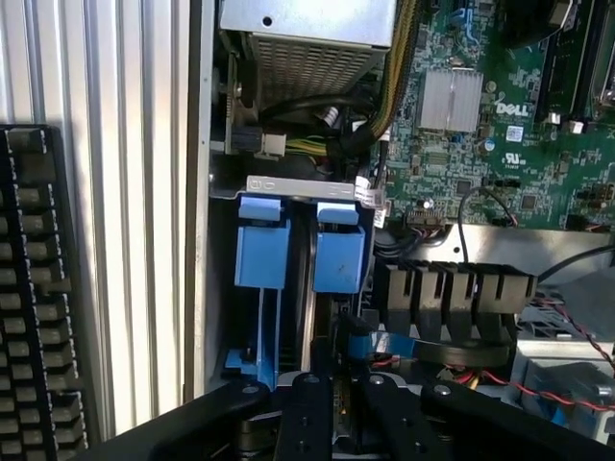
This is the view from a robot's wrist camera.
### How much is the distance from the spot at (108, 103) to the disk at (332, 318)?
24.7 centimeters

### camera to the spot at (108, 103) distance pls
It's 29.2 centimeters away.

### What depth does the camera see the disk at (332, 318) at?
Estimated at 17.4 centimeters.

### From the camera's point of view, how much farther is the spot at (144, 390) than the spot at (165, 56)?
Around 5.8 centimeters deeper.

### What's farther from the viewpoint: the spot at (326, 393) or the spot at (110, 126)?
The spot at (110, 126).

### What's the straight distance from the spot at (165, 56) over to the spot at (497, 144)?
~26.9 centimeters

### What's the distance to the spot at (497, 144) from the camera position?
That's 30.0 centimeters.

### please estimate depth for the spot at (511, 259)
It's 33.4 centimeters away.

